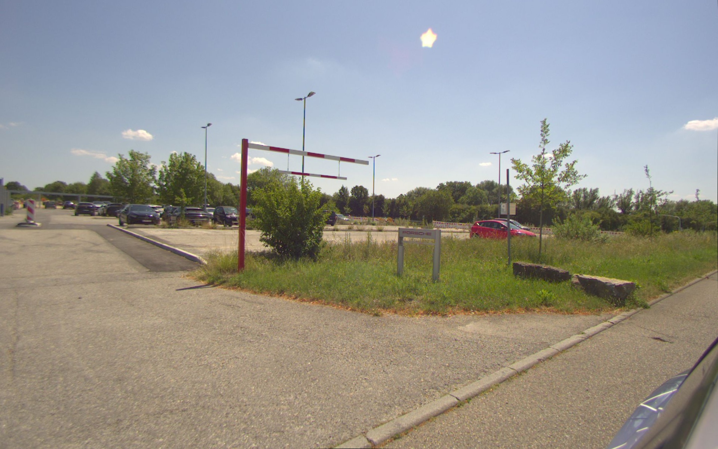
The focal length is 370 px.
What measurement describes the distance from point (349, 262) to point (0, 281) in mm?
6371

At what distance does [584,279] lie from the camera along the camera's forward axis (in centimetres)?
743

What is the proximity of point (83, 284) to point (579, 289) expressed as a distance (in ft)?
30.2

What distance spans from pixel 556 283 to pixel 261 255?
21.0 ft

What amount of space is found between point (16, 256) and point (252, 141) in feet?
21.6

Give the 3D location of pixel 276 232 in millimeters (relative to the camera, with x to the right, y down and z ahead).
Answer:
(-1902, 289, 9053)

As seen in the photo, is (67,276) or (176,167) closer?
(67,276)

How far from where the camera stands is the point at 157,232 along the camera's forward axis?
18537mm

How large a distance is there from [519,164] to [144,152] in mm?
52305

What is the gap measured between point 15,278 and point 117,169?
48397 millimetres

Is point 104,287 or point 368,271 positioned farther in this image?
point 368,271

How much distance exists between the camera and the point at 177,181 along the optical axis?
173 feet

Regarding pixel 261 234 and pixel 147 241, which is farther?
pixel 147 241

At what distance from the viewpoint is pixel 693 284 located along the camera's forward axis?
913 centimetres

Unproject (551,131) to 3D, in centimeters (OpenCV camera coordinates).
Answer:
(682, -295, 1287)

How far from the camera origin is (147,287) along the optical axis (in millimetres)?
6504

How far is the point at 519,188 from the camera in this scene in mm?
12960

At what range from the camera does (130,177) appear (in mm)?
48385

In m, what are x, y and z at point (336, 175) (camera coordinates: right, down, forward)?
(-0.46, -1.09, 9.42)

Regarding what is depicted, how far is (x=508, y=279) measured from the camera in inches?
294

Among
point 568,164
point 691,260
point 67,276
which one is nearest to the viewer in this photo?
point 67,276

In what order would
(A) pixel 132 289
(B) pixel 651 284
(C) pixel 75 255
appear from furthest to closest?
(C) pixel 75 255, (B) pixel 651 284, (A) pixel 132 289

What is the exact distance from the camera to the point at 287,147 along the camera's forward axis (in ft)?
27.9
